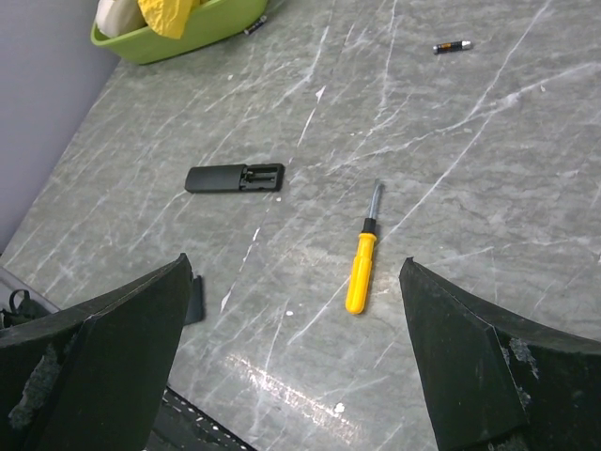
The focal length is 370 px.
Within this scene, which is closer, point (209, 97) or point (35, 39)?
point (209, 97)

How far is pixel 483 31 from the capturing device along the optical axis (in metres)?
0.437

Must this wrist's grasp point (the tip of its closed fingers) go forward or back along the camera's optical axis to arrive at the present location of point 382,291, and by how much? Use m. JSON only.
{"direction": "forward", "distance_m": 0.221}

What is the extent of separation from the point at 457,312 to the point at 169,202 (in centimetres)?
51.1

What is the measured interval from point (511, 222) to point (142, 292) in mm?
340

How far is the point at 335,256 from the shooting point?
0.405 meters

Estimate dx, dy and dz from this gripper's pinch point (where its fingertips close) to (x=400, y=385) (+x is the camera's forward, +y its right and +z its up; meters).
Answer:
(0.183, 0.089, -0.128)

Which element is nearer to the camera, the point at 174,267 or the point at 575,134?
the point at 174,267

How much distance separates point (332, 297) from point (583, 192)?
0.834ft

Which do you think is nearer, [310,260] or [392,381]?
[392,381]

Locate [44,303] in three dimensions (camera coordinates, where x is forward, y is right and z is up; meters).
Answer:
(0.570, -0.409, -0.124)

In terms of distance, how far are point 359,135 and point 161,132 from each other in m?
0.346

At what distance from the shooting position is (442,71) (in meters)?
0.438

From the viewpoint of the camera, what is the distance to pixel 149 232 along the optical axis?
0.534 metres

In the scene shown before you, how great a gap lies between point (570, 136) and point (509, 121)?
0.057m

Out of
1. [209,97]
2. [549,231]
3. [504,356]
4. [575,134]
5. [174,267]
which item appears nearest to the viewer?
[504,356]

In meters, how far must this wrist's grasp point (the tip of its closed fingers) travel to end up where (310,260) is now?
0.267

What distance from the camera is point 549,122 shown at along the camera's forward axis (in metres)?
0.366

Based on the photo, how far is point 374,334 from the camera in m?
0.358

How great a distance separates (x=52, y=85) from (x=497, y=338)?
868 millimetres

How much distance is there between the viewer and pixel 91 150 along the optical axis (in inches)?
26.55

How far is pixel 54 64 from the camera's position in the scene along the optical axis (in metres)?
0.695

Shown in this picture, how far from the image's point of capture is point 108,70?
2.549ft

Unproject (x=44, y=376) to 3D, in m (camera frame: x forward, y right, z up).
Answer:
(0.069, -0.049, -0.029)

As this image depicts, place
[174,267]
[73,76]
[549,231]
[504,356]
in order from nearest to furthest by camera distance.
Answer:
[504,356], [174,267], [549,231], [73,76]

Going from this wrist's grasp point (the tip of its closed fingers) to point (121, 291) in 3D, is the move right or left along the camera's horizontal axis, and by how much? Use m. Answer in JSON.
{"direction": "left", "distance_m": 0.049}

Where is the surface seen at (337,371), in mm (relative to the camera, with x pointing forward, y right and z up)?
(359, 29, -144)
